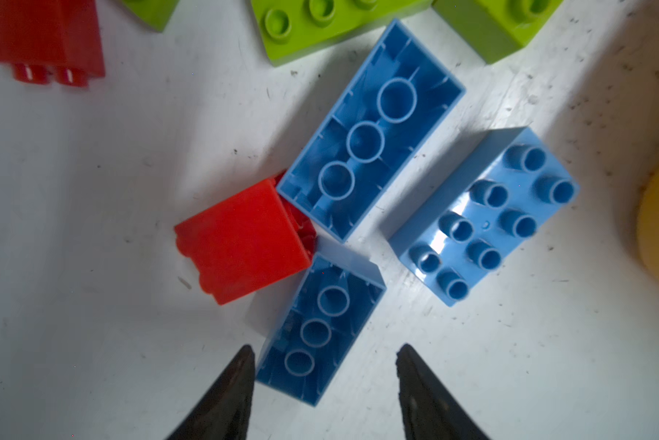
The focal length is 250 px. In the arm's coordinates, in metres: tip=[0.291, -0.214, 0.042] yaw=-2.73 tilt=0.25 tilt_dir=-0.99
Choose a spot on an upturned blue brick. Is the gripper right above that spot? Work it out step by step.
Upturned blue brick: pixel (318, 330)
Where the gripper would land: (324, 338)
Error right in the image ≈ -0.003 m
Error up in the image ≈ 0.001 m
Image right, in the arm's axes = (cos(yaw), sin(yaw)) = (cos(-2.73), sin(-2.73)) = (-0.916, -0.400)
Image up, in the arm's axes = (-sin(yaw), cos(yaw)) = (0.400, -0.916)
Move = error right × image right + error up × image up = -0.003 × (-0.916, -0.400) + 0.001 × (0.400, -0.916) = (0.003, 0.000) m
New position = tip + move = (0.291, -0.214) + (0.003, 0.000) = (0.294, -0.214) m
Distance to move = √(0.003² + 0.000²) = 0.003 m
Lined up (within 0.02 m)? 0.003 < 0.02, so yes
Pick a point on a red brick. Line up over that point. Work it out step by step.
Red brick: pixel (241, 244)
Where the gripper would land: (324, 338)
Error right in the image ≈ -0.028 m
Error up in the image ≈ 0.042 m
Image right, in the arm's axes = (cos(yaw), sin(yaw)) = (cos(-2.73), sin(-2.73)) = (-0.916, -0.400)
Image up, in the arm's axes = (-sin(yaw), cos(yaw)) = (0.400, -0.916)
Move = error right × image right + error up × image up = -0.028 × (-0.916, -0.400) + 0.042 × (0.400, -0.916) = (0.042, -0.027) m
New position = tip + move = (0.291, -0.214) + (0.042, -0.027) = (0.333, -0.241) m
Distance to move = √(0.042² + (-0.027)²) = 0.050 m
Lined up before the move (within 0.02 m)? 0.050 ≥ 0.02, so no
